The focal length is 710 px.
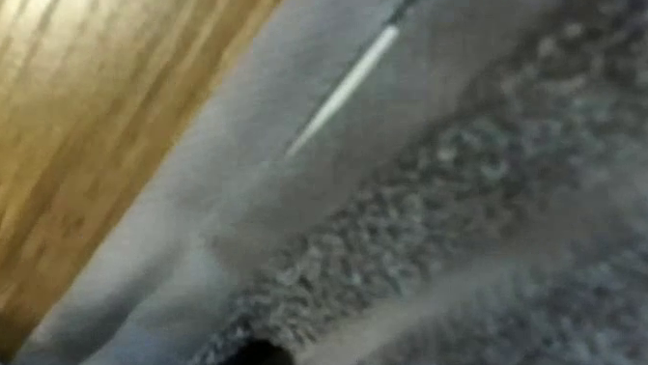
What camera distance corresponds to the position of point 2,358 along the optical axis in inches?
5.52

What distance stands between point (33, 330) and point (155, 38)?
6.5 cm

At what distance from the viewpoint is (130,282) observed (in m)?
0.13

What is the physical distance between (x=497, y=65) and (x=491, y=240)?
0.03m

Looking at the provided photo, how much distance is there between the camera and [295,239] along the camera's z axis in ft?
0.41

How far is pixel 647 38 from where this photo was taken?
0.351 feet

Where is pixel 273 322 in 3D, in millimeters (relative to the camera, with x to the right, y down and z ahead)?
(-9, 26, 131)

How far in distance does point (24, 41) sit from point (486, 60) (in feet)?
0.24

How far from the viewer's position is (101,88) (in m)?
0.12

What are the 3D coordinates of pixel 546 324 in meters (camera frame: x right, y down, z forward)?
(0.038, 0.025, 0.121)

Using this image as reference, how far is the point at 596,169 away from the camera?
0.374ft

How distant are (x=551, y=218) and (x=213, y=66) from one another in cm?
6.1

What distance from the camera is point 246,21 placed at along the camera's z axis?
0.11m

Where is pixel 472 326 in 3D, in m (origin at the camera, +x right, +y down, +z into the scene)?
(0.026, 0.026, 0.124)

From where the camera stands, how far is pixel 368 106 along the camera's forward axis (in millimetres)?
117

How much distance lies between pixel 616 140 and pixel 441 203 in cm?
2.9

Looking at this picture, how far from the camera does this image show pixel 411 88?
11.6 cm

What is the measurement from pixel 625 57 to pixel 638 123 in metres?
0.01
